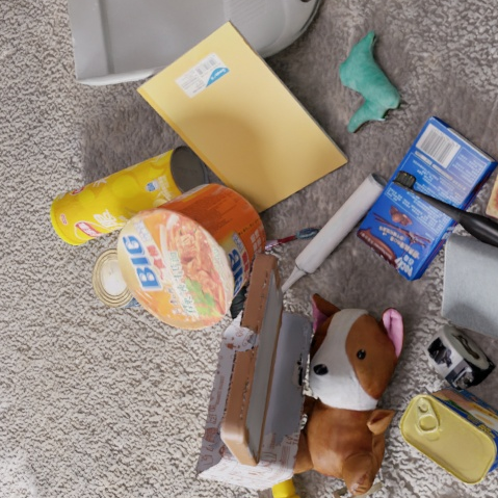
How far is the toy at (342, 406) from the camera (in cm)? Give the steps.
Edge pixels: (365, 310), (346, 489)
True span parallel to the image plane ≈ 19.4 cm
Span in pixels = √((365 - 346)² + (489 - 310)²) = 180 px
Focal length ≈ 950 px
Depth = focal length × true span / span in pixels = 950 × 19.4 / 180 = 102.4 cm
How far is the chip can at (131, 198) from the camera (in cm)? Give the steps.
Edge pixels: (52, 226), (205, 165)
True span parallel to the image plane ≈ 20.9 cm
Span in pixels = √((205 - 52)² + (226 - 165)²) = 165 px
Depth = focal length × true span / span in pixels = 950 × 20.9 / 165 = 120.3 cm
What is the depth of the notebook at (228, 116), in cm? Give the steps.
Edge pixels: (183, 54), (300, 189)
True span parallel to the image plane ≈ 20.1 cm
Span in pixels = √((300 - 183)² + (189 - 54)²) = 179 px
Depth = focal length × true span / span in pixels = 950 × 20.1 / 179 = 106.7 cm
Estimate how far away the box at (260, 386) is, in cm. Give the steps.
Edge pixels: (274, 256), (228, 484)
True span parallel to the image plane ≈ 23.3 cm
Span in pixels = √((274 - 228)² + (484 - 256)²) = 233 px
Depth = focal length × true span / span in pixels = 950 × 23.3 / 233 = 95.0 cm
